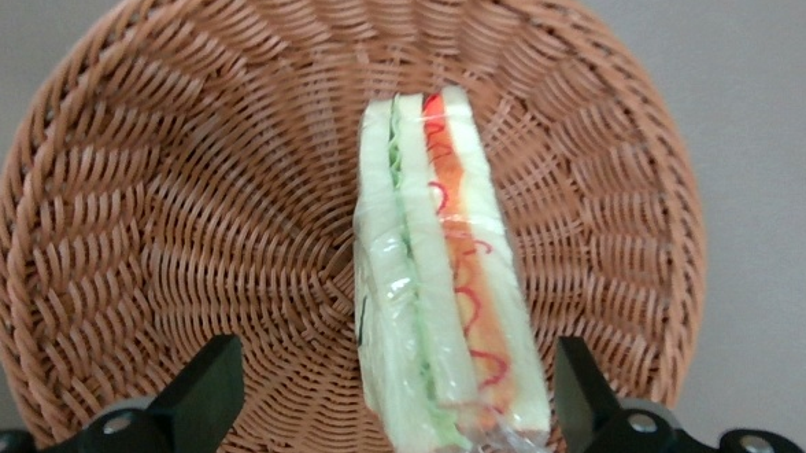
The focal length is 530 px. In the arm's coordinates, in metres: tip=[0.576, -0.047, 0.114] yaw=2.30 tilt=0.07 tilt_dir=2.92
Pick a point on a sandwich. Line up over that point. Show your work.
Sandwich: pixel (439, 290)
Going straight down, the gripper lands at: (402, 345)
Error right in the image ≈ 0.012 m
Error up in the image ≈ 0.013 m
Image right, in the arm's axes = (cos(yaw), sin(yaw)) = (cos(2.30), sin(2.30)) = (-0.666, 0.746)
Image up, in the arm's axes = (-sin(yaw), cos(yaw)) = (-0.746, -0.666)
Move = error right × image right + error up × image up = 0.012 × (-0.666, 0.746) + 0.013 × (-0.746, -0.666) = (-0.018, 0.000) m
Target = tip + move = (0.576, -0.047) + (-0.018, 0.000) = (0.558, -0.047) m
Distance to move = √((-0.018)² + 0.000²) = 0.018 m
Lined up already (within 0.02 m)? 0.018 < 0.02, so yes
